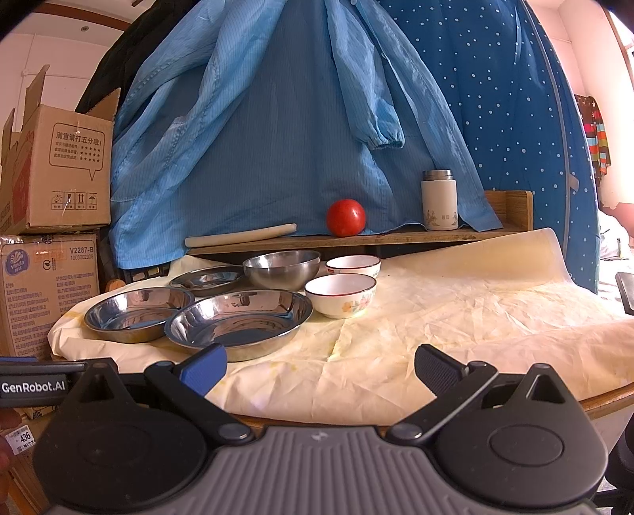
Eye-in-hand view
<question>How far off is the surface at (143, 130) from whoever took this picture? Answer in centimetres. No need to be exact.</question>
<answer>Estimated at 41 centimetres.</answer>
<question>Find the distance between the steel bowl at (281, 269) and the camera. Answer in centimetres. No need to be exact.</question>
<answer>Maybe 42 centimetres.</answer>
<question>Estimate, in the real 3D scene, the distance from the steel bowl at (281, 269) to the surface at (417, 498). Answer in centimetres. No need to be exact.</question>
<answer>I'd say 39 centimetres.</answer>
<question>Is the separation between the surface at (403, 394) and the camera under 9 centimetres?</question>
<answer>no</answer>
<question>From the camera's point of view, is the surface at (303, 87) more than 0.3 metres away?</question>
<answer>yes</answer>
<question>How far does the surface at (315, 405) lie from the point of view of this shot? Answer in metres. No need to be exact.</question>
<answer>Around 0.18 metres.</answer>
